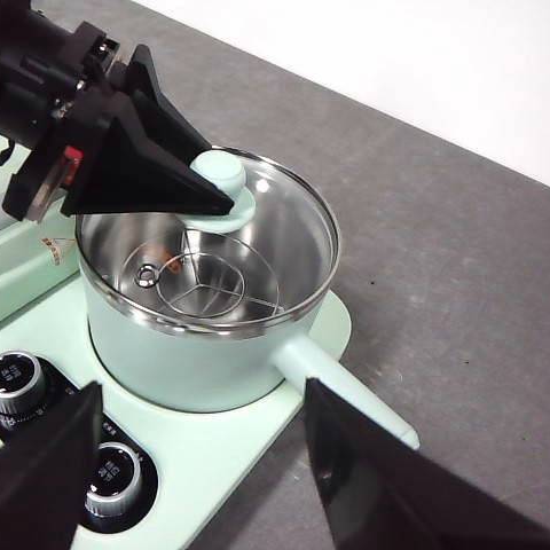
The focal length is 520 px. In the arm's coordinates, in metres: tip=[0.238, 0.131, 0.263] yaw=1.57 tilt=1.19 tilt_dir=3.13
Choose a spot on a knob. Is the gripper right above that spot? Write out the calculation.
Knob: pixel (221, 179)
Spot straight below the gripper: below the image
Gap right in the image ≈ 0.010 m
Gap up in the image ≈ 0.161 m
Image right, in the arm's axes = (cos(yaw), sin(yaw)) = (cos(1.57), sin(1.57)) = (0.001, 1.000)
Image up, in the arm's axes = (-sin(yaw), cos(yaw)) = (-1.000, 0.001)
Move = gap right · image right + gap up · image up = 0.010 · (0.001, 1.000) + 0.161 · (-1.000, 0.001) = (-0.161, 0.010) m
Goal = tip + move = (0.238, 0.131) + (-0.161, 0.010) = (0.077, 0.141) m
Distance to move = √((-0.161)² + 0.010²) = 0.161 m
Lined up (within 0.02 m)? 0.161 ≥ 0.02, so no
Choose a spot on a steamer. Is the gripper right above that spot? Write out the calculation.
Steamer: pixel (172, 356)
Spot straight below the gripper: below the image
Gap right in the image ≈ -0.011 m
Gap up in the image ≈ 0.102 m
Image right, in the arm's axes = (cos(yaw), sin(yaw)) = (cos(1.57), sin(1.57)) = (0.001, 1.000)
Image up, in the arm's axes = (-sin(yaw), cos(yaw)) = (-1.000, 0.001)
Move = gap right · image right + gap up · image up = -0.011 · (0.001, 1.000) + 0.102 · (-1.000, 0.001) = (-0.102, -0.011) m
Goal = tip + move = (0.238, 0.131) + (-0.102, -0.011) = (0.136, 0.120) m
Distance to move = √((-0.102)² + (-0.011)²) = 0.103 m
Lined up (within 0.02 m)? 0.103 ≥ 0.02, so no
